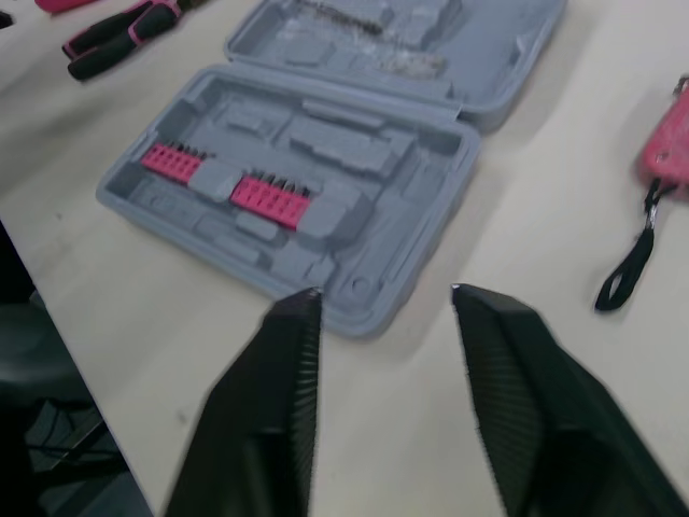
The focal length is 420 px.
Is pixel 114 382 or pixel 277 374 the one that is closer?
pixel 277 374

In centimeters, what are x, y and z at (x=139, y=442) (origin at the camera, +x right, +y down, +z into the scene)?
(-9.1, 8.1, 18.5)

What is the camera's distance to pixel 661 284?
6.86 inches

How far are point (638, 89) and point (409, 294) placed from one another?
0.545ft

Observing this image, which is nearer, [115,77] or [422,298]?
[422,298]

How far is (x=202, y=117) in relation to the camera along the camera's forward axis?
28.8 cm

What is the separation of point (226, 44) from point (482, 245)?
228mm

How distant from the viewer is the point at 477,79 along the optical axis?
0.247 metres

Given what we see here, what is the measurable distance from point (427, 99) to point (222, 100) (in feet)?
0.474

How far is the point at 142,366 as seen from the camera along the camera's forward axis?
20.6 cm

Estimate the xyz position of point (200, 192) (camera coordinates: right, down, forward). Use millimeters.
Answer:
(-83, -38, 239)

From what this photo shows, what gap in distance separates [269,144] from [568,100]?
6.75 inches

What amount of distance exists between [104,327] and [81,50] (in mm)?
283

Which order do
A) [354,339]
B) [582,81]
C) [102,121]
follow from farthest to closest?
1. [102,121]
2. [582,81]
3. [354,339]

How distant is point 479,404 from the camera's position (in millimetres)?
83

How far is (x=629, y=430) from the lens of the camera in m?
0.060

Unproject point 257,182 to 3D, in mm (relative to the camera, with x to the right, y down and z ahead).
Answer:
(-49, -42, 233)

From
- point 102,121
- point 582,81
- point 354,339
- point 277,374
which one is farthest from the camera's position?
point 102,121

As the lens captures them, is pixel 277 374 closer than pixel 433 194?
Yes

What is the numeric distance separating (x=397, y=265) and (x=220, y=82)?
19.2 cm

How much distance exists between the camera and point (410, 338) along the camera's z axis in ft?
0.614

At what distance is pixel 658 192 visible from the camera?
18.7 centimetres

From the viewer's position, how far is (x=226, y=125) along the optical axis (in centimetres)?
27.6
